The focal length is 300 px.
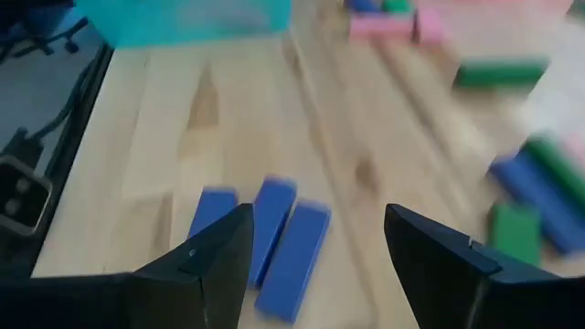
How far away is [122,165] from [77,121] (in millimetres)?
92

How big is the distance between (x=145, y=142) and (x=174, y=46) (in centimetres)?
16.6

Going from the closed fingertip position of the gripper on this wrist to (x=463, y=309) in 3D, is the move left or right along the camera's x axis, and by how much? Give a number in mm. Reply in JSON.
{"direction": "right", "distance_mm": 26}

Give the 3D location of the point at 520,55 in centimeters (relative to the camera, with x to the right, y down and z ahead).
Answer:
(24.1, -11.9, 32.0)

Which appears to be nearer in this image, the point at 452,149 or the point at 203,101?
the point at 452,149

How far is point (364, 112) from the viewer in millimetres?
281

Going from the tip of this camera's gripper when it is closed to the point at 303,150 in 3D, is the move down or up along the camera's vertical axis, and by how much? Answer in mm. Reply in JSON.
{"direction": "up", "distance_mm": 31}

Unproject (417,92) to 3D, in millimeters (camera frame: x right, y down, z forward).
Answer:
(117, -71, 294)

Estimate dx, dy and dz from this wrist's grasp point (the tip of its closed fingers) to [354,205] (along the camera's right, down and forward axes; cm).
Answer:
(3.0, 1.2, 11.2)

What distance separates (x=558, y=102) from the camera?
27.3cm

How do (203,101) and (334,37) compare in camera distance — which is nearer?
(203,101)

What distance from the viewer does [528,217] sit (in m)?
0.191

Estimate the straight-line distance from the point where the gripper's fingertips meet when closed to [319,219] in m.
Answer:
0.093

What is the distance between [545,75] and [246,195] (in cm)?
31.8

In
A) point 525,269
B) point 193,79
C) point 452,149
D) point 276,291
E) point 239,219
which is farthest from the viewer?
point 193,79

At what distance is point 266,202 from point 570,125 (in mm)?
269

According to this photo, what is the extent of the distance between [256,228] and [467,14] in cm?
38.6

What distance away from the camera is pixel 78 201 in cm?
24.0

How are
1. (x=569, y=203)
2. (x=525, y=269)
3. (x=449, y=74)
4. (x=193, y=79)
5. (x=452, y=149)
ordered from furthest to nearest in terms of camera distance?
(x=193, y=79) → (x=449, y=74) → (x=452, y=149) → (x=569, y=203) → (x=525, y=269)

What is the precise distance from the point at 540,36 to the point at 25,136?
20.63 inches

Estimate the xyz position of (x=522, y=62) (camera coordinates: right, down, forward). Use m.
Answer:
(0.211, -0.097, 0.279)

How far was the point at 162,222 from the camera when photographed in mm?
223

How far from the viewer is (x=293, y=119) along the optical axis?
0.281 meters

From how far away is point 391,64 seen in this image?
1.065 ft

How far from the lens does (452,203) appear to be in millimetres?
217

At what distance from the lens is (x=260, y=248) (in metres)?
0.191

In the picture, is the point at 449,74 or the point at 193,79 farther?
the point at 193,79
